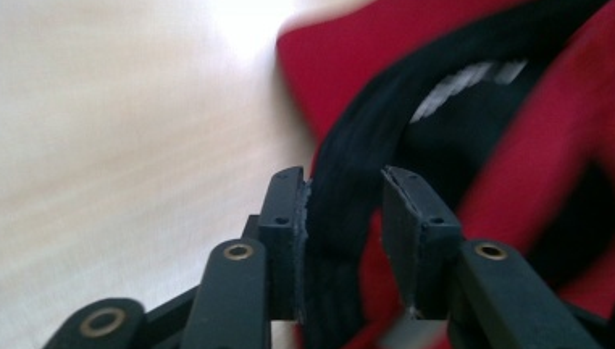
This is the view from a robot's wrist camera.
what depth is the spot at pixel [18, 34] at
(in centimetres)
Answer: approx. 18.0 centimetres
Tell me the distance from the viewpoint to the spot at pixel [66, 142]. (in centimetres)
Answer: approx. 15.5 centimetres
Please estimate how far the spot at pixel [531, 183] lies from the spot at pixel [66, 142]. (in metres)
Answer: approx. 0.196 metres
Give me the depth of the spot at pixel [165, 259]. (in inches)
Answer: approx. 5.4 inches
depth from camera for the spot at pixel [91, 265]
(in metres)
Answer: approx. 0.131 metres
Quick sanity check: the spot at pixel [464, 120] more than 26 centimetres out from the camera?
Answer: nope
